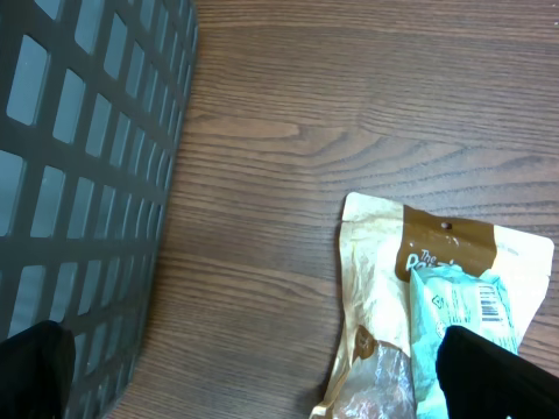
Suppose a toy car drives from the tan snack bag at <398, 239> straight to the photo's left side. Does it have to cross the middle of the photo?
Yes.

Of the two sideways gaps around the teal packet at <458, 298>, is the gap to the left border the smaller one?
No.

